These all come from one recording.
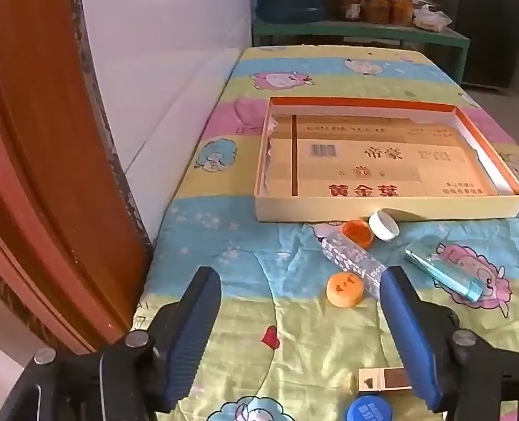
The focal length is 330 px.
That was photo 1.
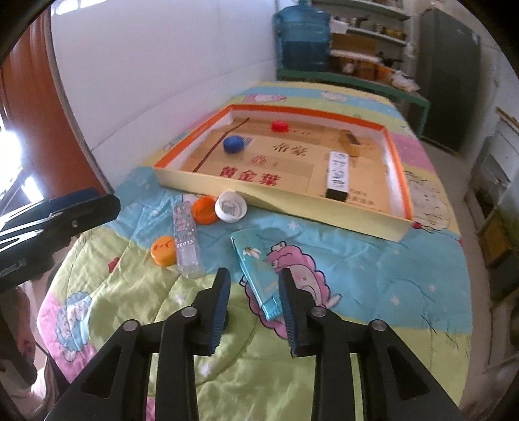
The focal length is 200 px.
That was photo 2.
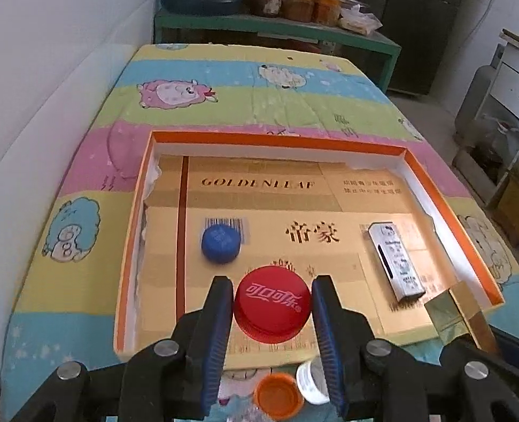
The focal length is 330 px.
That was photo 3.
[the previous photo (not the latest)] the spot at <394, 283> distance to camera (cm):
14.2
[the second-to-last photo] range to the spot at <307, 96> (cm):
47.2
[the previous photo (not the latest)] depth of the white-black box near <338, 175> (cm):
21.3
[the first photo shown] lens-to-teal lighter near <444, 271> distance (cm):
25.4
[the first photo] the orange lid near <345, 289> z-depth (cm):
25.4
